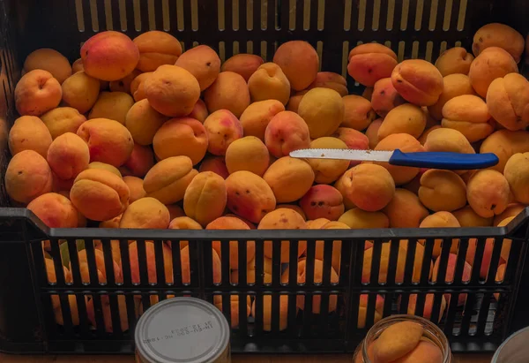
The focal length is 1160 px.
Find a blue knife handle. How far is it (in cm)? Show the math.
Position in the image: (443, 160)
Edge pixels: (390, 159), (498, 162)
Span in the image = √((498 − 390)² + (162 − 159)²) = 108 px
Physical span ≈ 11.0 cm
Depth = focal length × physical span / span in the image = 1160 × 11.0 / 108 = 118.1 cm
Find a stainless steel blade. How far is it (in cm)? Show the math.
Position in the image: (343, 155)
Edge pixels: (290, 153), (391, 155)
Span in the image = √((391 − 290)² + (155 − 153)²) = 101 px
Physical span ≈ 10.4 cm
Depth = focal length × physical span / span in the image = 1160 × 10.4 / 101 = 119.4 cm
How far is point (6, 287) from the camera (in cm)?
110.3
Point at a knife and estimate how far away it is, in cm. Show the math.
Position in the image: (405, 157)
Edge pixels: (290, 154), (498, 161)
Span in the image = √((498 − 290)² + (161 − 154)²) = 208 px
Physical span ≈ 21.1 cm
Depth = focal length × physical span / span in the image = 1160 × 21.1 / 208 = 117.7 cm
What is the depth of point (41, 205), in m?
1.152
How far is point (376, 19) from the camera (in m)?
1.368
